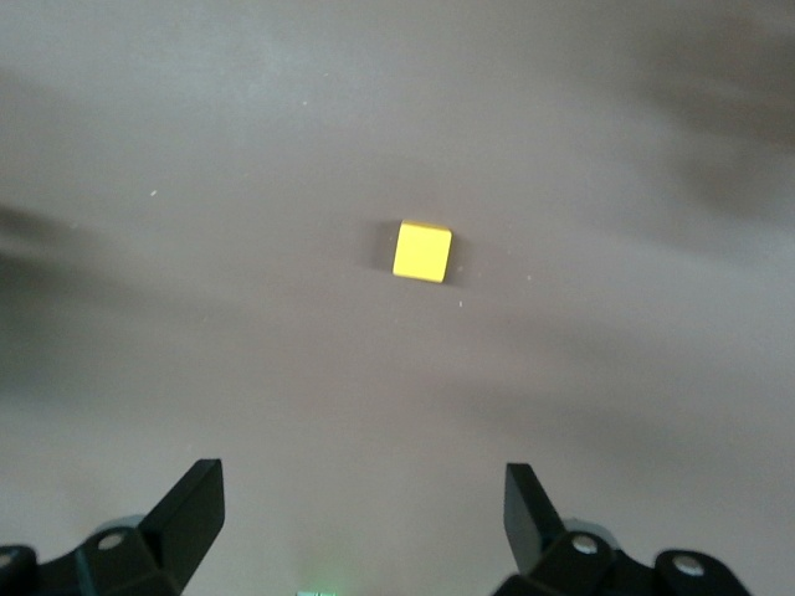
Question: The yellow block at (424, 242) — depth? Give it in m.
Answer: Looks like 0.483 m.

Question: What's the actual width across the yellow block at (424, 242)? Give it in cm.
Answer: Roughly 5.3 cm.

